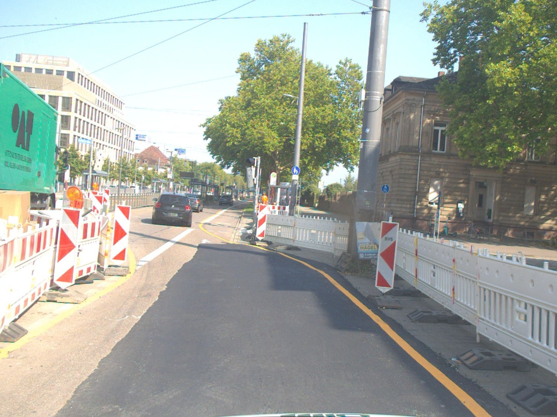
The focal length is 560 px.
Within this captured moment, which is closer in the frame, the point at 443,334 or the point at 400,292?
the point at 443,334

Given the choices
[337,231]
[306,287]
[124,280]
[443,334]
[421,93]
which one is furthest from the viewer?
[421,93]

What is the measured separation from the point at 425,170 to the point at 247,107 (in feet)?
80.2

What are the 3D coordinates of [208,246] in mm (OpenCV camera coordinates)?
(-2126, 1105, 17185)

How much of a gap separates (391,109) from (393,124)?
1.49 m

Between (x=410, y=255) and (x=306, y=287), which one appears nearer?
(x=306, y=287)

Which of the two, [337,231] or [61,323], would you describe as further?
[337,231]

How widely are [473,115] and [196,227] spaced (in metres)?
17.7

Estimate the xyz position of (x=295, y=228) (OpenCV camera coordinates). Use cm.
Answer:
(57, 62, 1839)

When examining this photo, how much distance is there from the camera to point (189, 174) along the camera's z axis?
223 ft

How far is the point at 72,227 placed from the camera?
8176 mm

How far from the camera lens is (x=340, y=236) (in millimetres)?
16320

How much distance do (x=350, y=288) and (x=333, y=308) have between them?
1.62 m

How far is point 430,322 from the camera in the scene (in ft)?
26.2

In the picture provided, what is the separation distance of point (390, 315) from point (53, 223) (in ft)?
19.3

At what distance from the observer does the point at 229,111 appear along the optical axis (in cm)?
5586

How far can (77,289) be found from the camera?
9.10 meters

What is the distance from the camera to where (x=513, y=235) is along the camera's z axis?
40449mm

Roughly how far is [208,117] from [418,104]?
2770 centimetres

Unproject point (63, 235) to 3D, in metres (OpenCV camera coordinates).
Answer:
(-3.08, 0.36, 8.17)

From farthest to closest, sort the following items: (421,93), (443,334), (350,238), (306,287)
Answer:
(421,93), (350,238), (306,287), (443,334)

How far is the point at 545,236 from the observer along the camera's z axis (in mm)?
41371

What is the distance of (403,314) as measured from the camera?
27.6 feet
